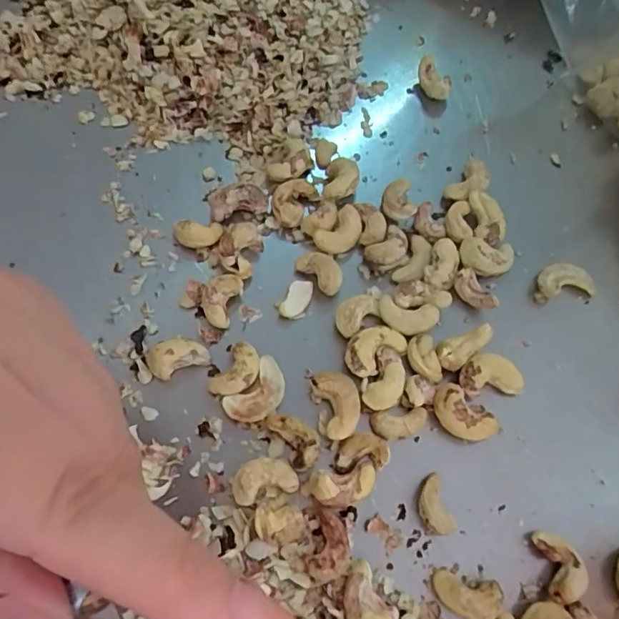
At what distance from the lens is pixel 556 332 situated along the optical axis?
0.788 feet

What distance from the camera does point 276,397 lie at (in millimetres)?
214

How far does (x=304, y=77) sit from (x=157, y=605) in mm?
260

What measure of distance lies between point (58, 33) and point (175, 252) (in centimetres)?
13.9

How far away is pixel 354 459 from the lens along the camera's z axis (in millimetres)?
205

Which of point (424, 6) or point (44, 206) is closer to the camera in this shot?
point (44, 206)

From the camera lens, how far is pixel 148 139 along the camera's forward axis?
0.264 meters

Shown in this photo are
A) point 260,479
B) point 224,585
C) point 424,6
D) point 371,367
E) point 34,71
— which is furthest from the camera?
point 424,6

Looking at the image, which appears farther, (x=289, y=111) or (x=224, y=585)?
(x=289, y=111)

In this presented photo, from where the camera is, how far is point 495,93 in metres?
0.296

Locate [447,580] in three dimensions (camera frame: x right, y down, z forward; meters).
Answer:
(0.050, 0.098, 0.190)

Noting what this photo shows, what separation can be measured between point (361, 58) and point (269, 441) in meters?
0.218

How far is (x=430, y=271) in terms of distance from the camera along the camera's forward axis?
236mm

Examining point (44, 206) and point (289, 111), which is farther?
point (289, 111)

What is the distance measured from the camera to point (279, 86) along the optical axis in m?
0.274

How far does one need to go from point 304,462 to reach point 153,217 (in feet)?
0.440

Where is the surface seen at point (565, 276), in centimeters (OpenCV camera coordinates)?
(11.9, -1.5, 24.4)

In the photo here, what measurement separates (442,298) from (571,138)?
0.135 m

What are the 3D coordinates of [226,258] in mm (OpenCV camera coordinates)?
(-37, -23, 233)

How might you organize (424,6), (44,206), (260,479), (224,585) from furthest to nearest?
(424,6), (44,206), (260,479), (224,585)

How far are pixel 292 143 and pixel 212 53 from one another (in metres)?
0.065

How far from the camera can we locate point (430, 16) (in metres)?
0.316

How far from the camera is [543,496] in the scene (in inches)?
8.25
